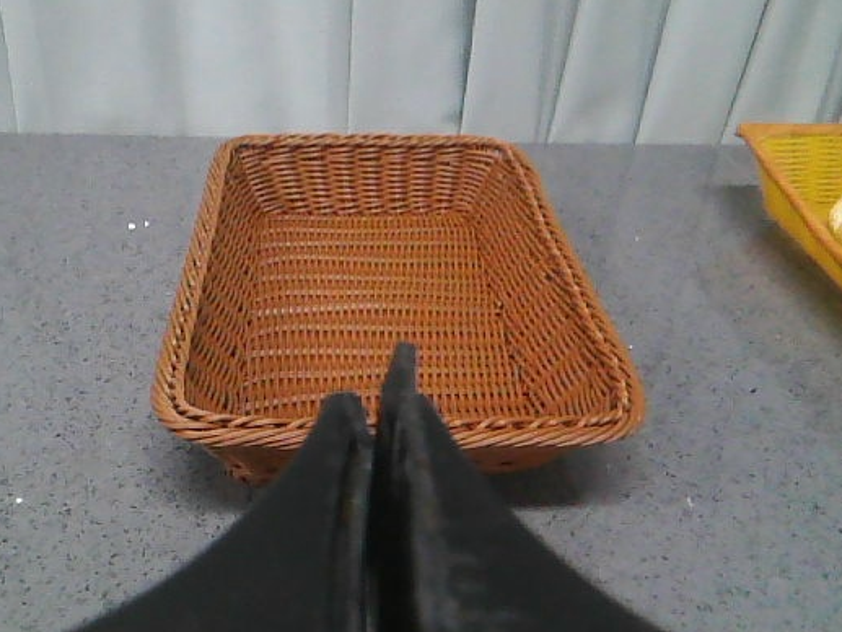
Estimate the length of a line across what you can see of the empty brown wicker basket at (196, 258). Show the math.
Physical size ≈ 24.6 cm
Opposite edges: (170, 314), (595, 293)
Size in pixels = √((595 − 170)² + (314 − 293)²) = 426 px
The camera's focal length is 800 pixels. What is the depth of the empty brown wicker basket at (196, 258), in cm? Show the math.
Distance from the camera = focal length × physical size ÷ size in pixels = 800 × 24.6 ÷ 426 = 46.2 cm
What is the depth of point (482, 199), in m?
0.64
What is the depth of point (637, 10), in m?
0.78
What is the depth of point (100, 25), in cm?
72.7
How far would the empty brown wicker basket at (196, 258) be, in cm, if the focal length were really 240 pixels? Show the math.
Distance from the camera = focal length × physical size ÷ size in pixels = 240 × 24.6 ÷ 426 = 13.9 cm
